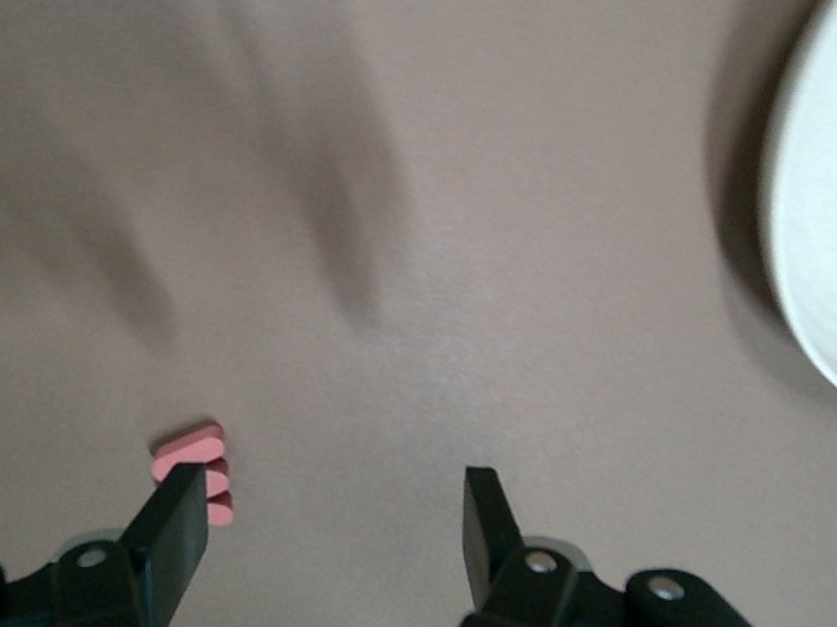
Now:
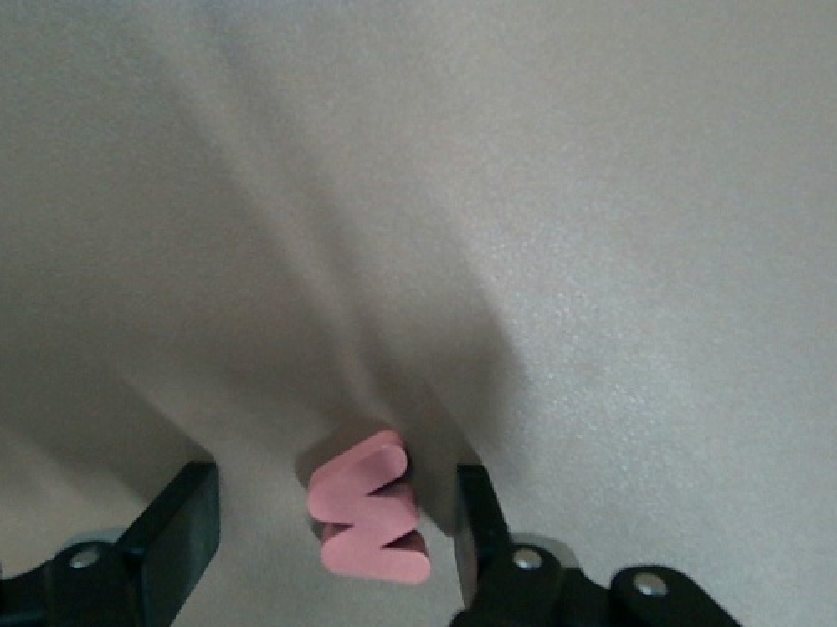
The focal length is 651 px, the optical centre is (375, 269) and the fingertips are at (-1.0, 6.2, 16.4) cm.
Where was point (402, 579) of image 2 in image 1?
[215, 523]
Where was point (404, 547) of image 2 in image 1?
[217, 502]
